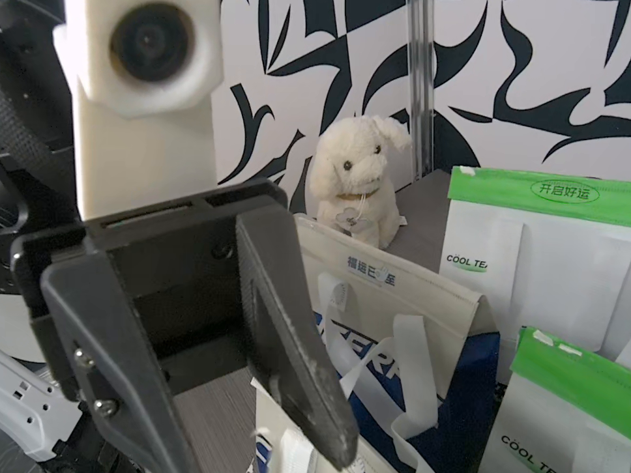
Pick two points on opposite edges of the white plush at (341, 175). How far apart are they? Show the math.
Actual span ≈ 13.2 cm
Edges: (308, 171), (391, 183)
Apparent span = √((391 - 308)² + (183 - 171)²) = 84 px
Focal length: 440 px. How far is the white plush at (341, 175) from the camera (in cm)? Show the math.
Distance = focal length · actual span / apparent span = 440 · 13.2 / 84 = 69.1 cm
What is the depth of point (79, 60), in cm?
10.9
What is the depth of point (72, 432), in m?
0.47
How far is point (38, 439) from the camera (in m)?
0.45
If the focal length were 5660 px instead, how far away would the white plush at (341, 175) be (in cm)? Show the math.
Distance = focal length · actual span / apparent span = 5660 · 13.2 / 84 = 889.4 cm
